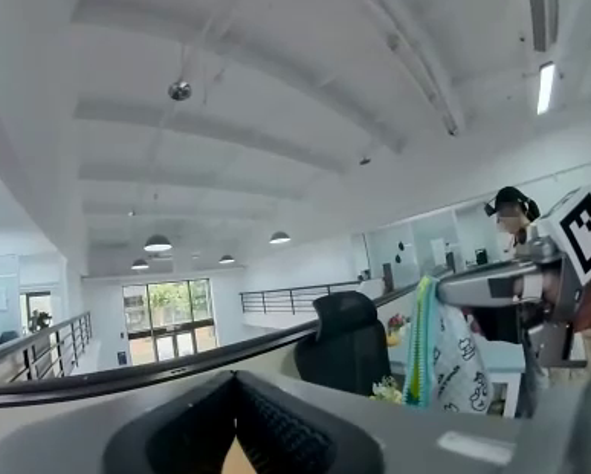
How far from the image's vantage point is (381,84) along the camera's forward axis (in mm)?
3064

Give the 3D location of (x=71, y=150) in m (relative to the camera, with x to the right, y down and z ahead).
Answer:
(-3.111, -1.385, 2.253)

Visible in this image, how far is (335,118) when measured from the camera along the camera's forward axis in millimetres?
3749

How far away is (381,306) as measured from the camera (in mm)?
1483

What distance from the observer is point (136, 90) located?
2.12m

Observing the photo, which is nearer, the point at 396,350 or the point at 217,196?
the point at 396,350

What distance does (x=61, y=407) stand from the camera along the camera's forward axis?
28.7 cm

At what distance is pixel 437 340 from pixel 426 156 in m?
5.51

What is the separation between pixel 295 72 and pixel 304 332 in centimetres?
291.0

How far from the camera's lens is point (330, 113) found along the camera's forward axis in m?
3.61

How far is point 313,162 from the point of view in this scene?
486.5cm

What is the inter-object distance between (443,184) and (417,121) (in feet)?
4.41

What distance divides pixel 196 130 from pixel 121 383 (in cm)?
344.7

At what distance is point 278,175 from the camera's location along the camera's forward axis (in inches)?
208.36

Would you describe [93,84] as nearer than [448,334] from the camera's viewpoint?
No

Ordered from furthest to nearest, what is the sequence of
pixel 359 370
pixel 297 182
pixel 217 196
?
pixel 297 182
pixel 217 196
pixel 359 370

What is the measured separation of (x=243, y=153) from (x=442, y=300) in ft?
14.27

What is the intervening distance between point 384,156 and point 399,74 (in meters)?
2.48

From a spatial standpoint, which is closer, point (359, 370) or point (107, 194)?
point (359, 370)

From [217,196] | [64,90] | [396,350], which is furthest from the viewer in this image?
[217,196]

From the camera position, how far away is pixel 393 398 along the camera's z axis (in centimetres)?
79.3

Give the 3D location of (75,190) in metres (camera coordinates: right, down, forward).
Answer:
(-3.819, -0.969, 2.916)

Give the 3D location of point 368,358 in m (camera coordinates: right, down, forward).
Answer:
(0.340, 0.517, 0.938)
